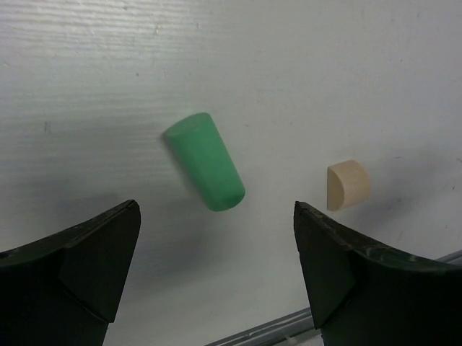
### To put the tan half-round block seen at (349, 184) on the opposite side of the green cylinder seen at (204, 171) in the camera's view, should it be moved left or right?
left

### If a box is put right beside the tan half-round block seen at (349, 184) on its left-hand side in the picture, is it horizontally closer to the green cylinder seen at (204, 171) than the tan half-round block seen at (349, 184) is?
yes

